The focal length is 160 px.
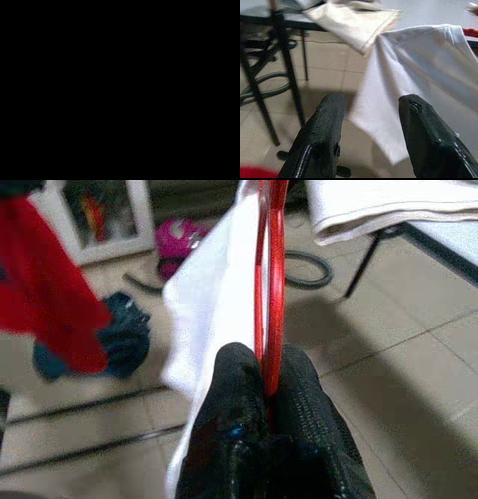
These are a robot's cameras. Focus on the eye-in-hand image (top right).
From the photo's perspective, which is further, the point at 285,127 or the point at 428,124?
the point at 285,127

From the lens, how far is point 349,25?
1.151 feet

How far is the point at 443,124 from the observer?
0.220 feet

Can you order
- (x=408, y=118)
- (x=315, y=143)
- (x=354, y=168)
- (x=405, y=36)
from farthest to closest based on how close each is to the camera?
(x=354, y=168) > (x=405, y=36) > (x=408, y=118) > (x=315, y=143)

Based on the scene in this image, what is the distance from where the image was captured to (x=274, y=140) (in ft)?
2.62

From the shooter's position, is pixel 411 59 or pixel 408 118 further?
pixel 411 59

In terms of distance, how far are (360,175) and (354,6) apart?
758 millimetres

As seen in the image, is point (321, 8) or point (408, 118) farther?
point (321, 8)

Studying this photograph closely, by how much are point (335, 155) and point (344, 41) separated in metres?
0.32

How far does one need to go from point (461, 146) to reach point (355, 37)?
1.042 ft

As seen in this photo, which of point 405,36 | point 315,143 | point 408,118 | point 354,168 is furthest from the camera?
point 354,168

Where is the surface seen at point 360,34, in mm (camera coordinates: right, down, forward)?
(3, -118, 343)

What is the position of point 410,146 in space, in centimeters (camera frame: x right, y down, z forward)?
(2.6, 2.9, 7.9)

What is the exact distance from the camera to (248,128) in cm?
88.4

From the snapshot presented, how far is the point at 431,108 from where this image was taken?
7.6cm

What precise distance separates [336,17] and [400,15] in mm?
218

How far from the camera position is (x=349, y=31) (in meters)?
0.35

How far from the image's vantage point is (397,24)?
40.1 centimetres

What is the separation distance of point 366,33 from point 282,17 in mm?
184

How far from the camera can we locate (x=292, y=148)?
2.38 inches

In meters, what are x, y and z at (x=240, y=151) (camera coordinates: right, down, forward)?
(-0.609, 0.320, 0.807)

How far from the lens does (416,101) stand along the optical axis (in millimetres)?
80

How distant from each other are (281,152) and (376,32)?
2.528 ft
